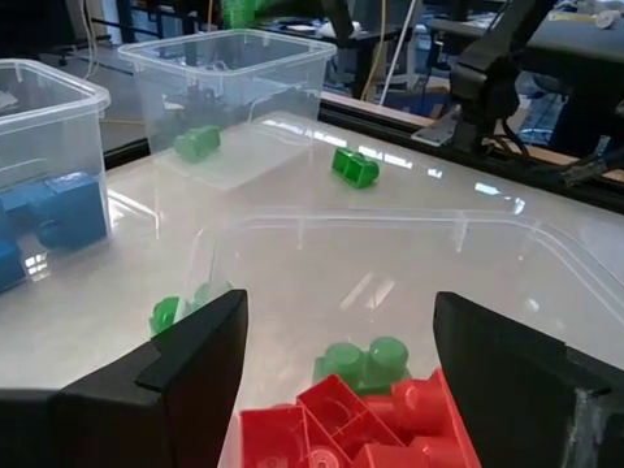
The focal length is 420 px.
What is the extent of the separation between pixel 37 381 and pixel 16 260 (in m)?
0.124

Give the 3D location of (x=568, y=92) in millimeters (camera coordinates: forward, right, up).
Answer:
(833, 494, 272)

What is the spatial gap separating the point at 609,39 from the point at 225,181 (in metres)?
0.849

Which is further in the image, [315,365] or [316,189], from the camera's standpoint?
[316,189]

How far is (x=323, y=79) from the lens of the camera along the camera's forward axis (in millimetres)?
607

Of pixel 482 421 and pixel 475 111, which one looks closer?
pixel 482 421

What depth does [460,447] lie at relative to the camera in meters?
0.211

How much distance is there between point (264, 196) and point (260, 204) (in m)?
0.022

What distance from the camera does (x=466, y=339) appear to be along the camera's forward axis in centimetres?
8.8

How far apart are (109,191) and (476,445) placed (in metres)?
0.517

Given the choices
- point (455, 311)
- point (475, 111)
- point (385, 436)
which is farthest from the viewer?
point (475, 111)

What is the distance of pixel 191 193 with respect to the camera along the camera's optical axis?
0.523m

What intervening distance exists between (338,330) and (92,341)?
0.647 feet

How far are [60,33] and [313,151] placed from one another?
430.1 cm

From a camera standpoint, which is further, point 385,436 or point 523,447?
point 385,436

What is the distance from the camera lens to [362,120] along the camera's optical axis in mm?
771

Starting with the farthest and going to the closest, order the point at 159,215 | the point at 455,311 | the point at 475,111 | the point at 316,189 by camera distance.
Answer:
the point at 475,111 > the point at 316,189 > the point at 159,215 > the point at 455,311

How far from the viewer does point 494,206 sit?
561 mm

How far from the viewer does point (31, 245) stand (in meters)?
0.370

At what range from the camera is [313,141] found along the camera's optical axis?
68.0 cm

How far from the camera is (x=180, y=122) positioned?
1.665 feet

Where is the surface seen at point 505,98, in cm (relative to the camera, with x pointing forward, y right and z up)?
(60.7, 27.2, 19.2)

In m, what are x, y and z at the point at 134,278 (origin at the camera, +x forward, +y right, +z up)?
(0.382, -0.165, -0.042)
